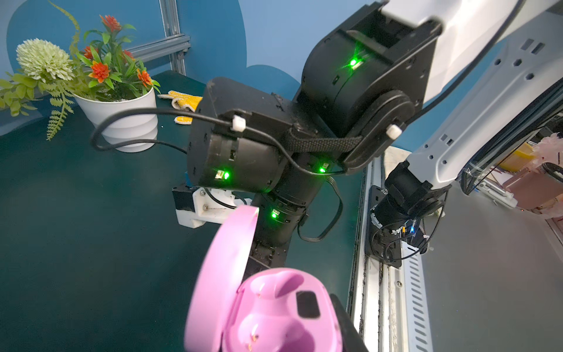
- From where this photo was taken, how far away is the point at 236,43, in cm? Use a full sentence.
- The camera is separated from the point at 236,43 by 60.6 cm.
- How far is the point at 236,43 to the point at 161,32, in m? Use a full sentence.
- The estimated distance from the point at 161,32 to the point at 236,43 is 0.237 m.
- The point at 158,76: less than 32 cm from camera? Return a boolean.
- False
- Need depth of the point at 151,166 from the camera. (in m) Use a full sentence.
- Seen from the camera, the point at 151,166 lies at a depth of 0.417 m.
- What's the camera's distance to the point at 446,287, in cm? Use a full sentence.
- In this image, the depth of the point at 446,287 is roughly 38.3 cm.
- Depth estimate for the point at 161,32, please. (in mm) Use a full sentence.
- Looking through the camera, the point at 161,32 is about 615 mm away.
